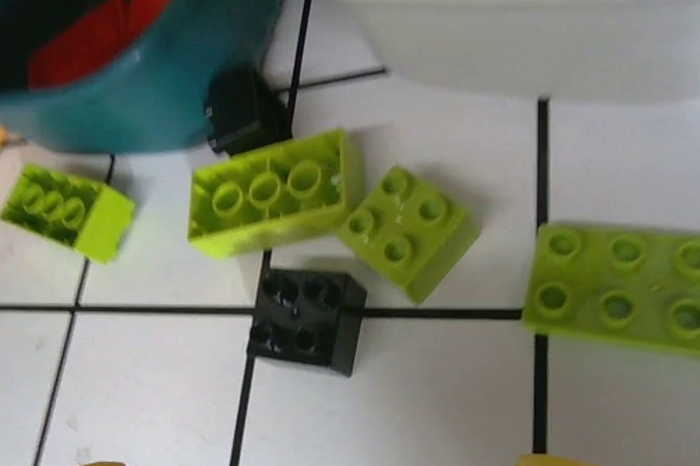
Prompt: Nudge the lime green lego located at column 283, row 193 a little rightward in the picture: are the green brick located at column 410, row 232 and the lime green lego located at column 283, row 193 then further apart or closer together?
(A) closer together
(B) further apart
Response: A

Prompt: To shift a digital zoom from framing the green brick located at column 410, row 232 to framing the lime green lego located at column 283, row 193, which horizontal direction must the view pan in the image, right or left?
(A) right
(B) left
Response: B

